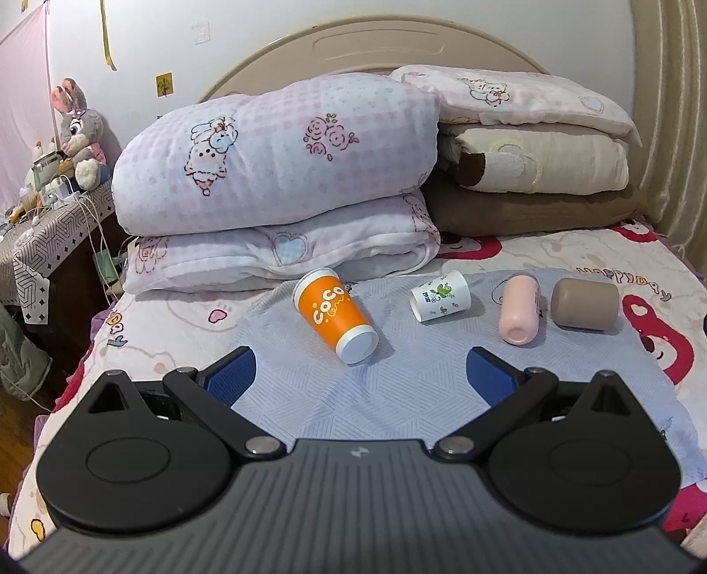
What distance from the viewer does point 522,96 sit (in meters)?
0.571

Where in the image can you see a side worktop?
(53,229)

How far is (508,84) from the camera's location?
0.588 meters

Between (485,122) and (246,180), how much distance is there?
483 millimetres

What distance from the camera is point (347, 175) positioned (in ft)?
1.676

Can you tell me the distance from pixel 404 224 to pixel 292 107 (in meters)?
0.282

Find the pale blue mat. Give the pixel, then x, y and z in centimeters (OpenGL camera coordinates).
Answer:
(398, 388), at (5.3, -14.9, -40.4)

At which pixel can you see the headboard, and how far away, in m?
(375, 49), 0.827 m

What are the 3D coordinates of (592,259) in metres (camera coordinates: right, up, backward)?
(0.528, 0.028, -0.603)

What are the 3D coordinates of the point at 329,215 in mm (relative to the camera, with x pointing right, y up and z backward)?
(-49, 102, -583)

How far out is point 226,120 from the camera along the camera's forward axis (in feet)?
1.670

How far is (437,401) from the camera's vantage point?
0.379m

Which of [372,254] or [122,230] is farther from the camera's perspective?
[122,230]

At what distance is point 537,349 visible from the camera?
0.419 meters

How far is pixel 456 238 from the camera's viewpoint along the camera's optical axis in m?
0.736

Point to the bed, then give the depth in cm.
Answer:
(596, 264), 58.8 cm

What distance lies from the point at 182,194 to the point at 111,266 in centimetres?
83.7

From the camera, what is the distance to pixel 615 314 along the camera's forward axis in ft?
1.242

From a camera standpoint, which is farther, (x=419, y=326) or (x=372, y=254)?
(x=372, y=254)

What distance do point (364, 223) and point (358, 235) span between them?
23 millimetres

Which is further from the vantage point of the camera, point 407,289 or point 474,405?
point 407,289
